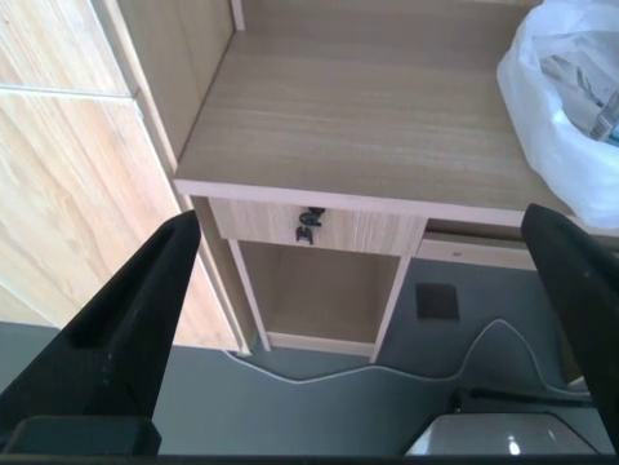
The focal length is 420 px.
The camera is separated from the surface at (213, 351) by 110 centimeters.
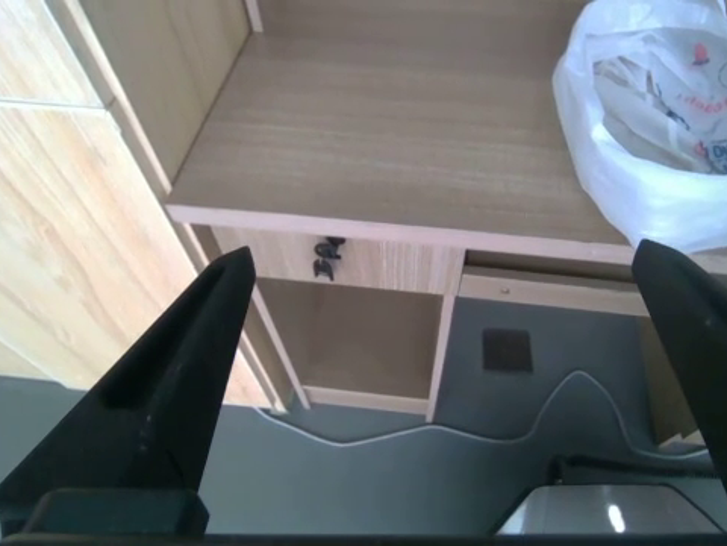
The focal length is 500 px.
The camera is separated from the surface at (59, 260) by 65 centimeters.
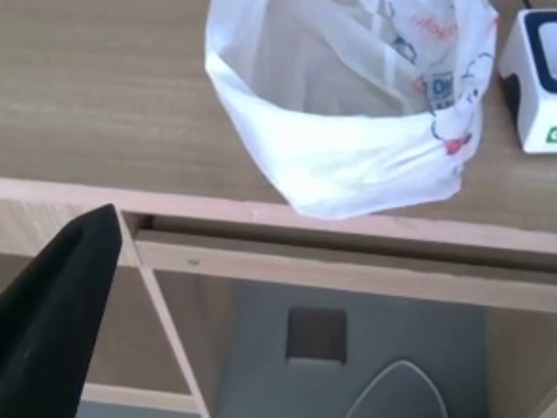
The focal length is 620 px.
The camera is separated from the surface at (416, 48) by 58 centimeters.
